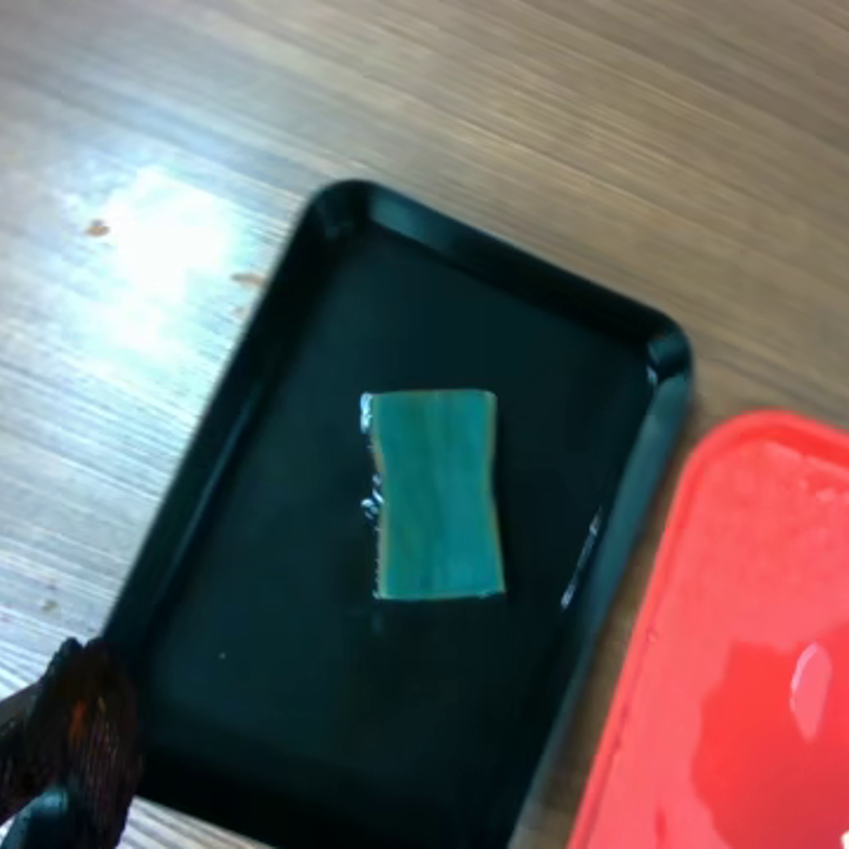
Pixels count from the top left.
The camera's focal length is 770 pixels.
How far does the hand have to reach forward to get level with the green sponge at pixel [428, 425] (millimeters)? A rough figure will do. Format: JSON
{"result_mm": 233}
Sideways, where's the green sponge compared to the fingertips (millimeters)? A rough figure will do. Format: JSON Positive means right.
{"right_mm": -39}
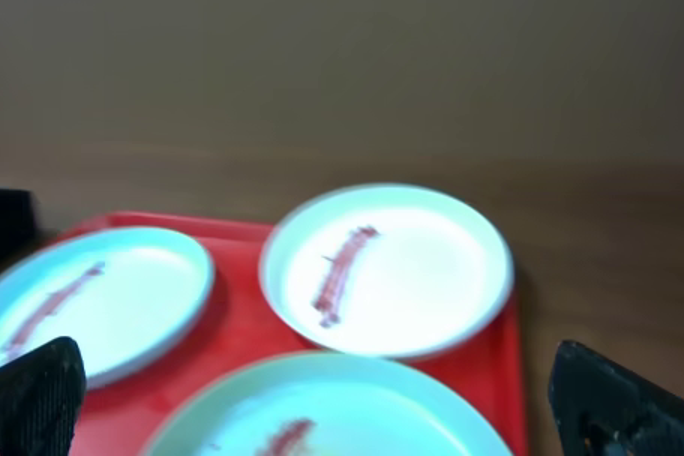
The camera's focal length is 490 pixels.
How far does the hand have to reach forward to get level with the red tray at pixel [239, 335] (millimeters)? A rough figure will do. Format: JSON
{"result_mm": 200}
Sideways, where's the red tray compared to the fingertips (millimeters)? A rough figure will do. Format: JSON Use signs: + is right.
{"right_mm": -57}
